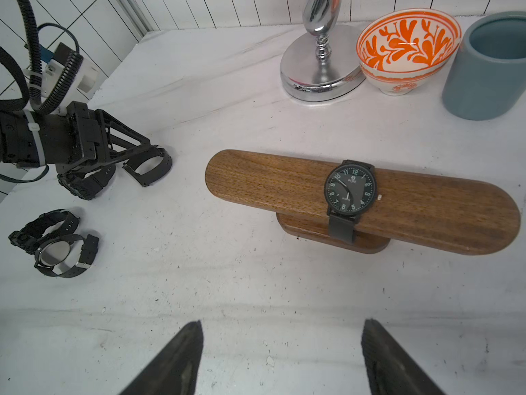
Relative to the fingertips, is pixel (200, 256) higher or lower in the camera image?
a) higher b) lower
a
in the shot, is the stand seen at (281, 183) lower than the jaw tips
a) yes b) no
b
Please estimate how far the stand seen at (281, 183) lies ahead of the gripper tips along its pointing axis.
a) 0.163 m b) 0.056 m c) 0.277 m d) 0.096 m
a
